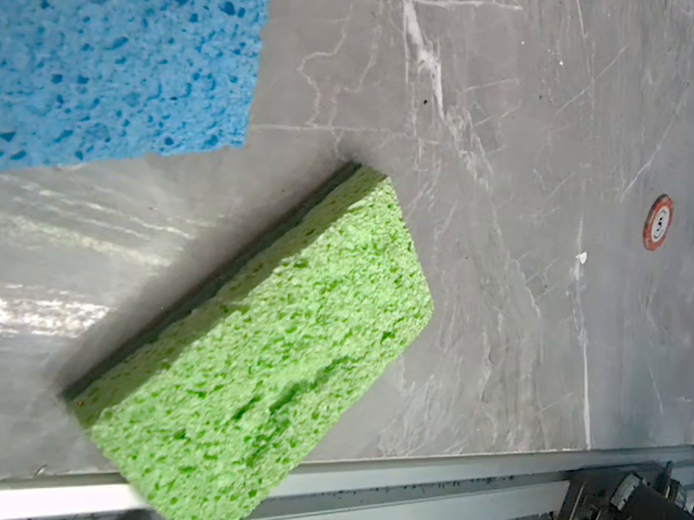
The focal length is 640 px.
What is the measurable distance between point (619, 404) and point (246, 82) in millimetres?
434

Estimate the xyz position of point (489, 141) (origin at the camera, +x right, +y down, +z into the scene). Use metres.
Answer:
(0.067, -0.052, 0.291)

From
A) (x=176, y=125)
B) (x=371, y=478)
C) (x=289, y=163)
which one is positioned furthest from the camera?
(x=371, y=478)

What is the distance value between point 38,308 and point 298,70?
98 mm

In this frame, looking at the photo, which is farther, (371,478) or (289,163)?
(371,478)

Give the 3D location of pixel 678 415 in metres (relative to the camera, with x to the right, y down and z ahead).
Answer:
(0.334, 0.147, 0.617)

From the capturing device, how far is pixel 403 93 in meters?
0.250

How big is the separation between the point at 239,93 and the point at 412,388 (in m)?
0.177

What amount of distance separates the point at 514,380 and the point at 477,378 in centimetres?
3.7

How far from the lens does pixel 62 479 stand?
22.1 centimetres

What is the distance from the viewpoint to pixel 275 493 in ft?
0.936

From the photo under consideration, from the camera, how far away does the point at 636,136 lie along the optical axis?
382mm

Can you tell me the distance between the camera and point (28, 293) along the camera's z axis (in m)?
0.194

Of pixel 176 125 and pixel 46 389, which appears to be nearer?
pixel 176 125

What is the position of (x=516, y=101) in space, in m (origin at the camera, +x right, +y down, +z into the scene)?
(0.082, -0.071, 0.294)

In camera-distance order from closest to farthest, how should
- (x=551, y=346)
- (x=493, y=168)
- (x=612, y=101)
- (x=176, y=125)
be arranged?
1. (x=176, y=125)
2. (x=493, y=168)
3. (x=612, y=101)
4. (x=551, y=346)

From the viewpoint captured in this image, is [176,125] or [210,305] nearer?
[176,125]

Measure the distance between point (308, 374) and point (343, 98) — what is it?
0.308 feet

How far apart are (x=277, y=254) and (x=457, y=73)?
108 millimetres

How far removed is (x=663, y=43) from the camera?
36.9 cm

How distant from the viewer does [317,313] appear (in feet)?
0.773

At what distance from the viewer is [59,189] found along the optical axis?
18.8 centimetres

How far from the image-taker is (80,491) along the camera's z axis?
0.746ft
